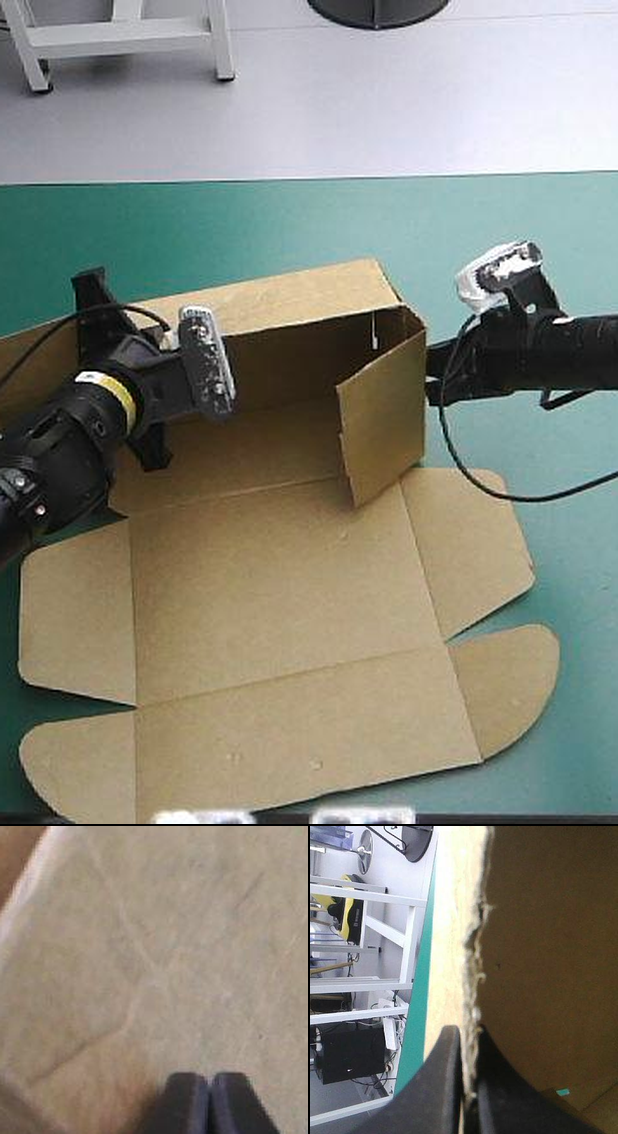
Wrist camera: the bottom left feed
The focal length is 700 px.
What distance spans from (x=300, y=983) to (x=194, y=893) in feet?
0.26

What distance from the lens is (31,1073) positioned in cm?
9.2

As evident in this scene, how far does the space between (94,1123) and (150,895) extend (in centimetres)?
3.6

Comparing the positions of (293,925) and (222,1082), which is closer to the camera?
(222,1082)

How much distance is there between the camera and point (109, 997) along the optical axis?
10.6cm

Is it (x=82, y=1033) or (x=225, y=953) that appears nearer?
(x=82, y=1033)

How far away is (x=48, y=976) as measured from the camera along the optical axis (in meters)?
0.09

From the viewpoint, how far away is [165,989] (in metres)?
0.12

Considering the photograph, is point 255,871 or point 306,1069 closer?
point 255,871

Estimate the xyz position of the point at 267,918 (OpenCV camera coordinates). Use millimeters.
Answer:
(26, -14, 160)

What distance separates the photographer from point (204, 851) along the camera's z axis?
124 millimetres

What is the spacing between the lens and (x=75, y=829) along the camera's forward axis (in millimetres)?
91

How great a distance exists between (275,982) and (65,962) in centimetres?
9.0

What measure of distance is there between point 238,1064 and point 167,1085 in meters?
0.05

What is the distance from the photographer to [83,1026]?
0.331 feet

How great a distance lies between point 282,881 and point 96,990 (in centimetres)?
7.6

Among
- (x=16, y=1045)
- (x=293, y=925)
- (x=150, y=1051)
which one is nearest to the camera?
(x=16, y=1045)

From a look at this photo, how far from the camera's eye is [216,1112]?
0.10 m

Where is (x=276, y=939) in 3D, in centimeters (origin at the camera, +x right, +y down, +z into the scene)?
(3.0, -1.0, 16.9)

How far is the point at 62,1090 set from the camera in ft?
0.32

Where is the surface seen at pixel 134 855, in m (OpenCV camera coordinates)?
(-0.003, -0.019, 0.105)

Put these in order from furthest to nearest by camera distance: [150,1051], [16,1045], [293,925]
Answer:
[293,925] → [150,1051] → [16,1045]
